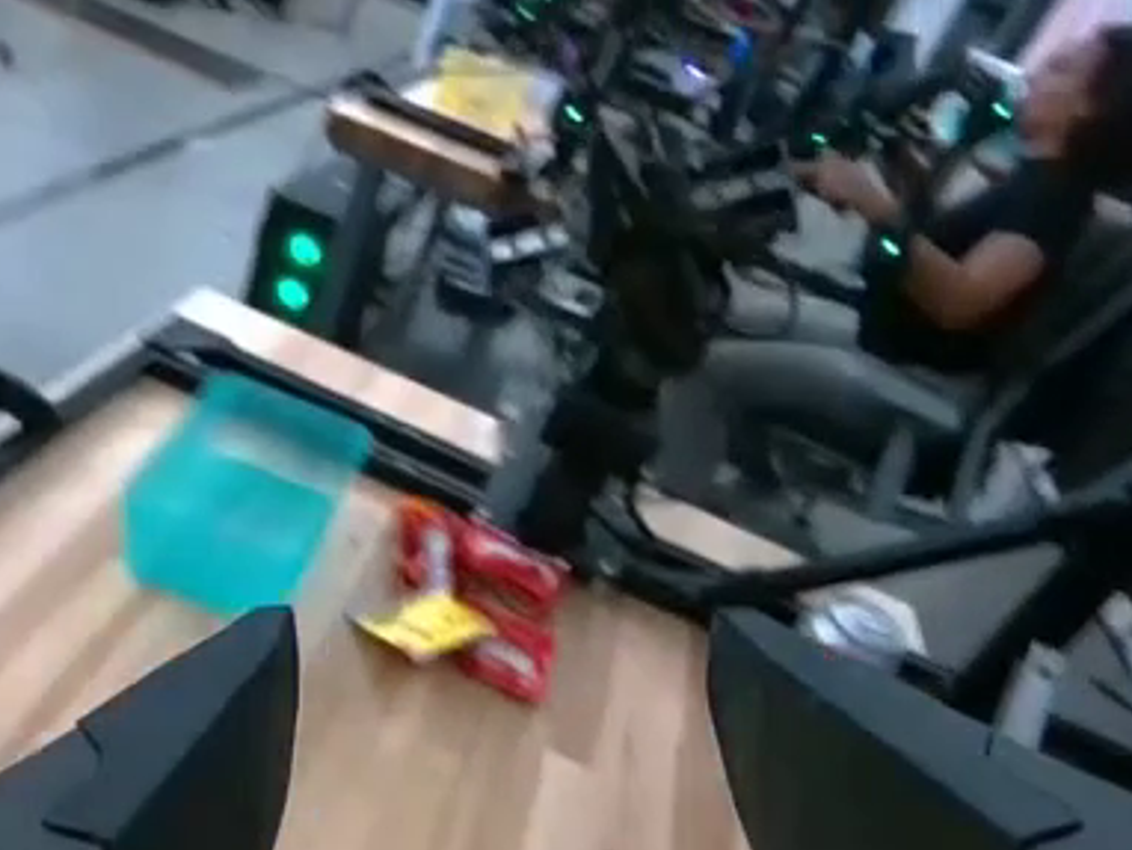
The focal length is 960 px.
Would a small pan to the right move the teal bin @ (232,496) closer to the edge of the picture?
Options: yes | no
yes
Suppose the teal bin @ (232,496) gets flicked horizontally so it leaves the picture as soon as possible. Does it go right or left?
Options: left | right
left
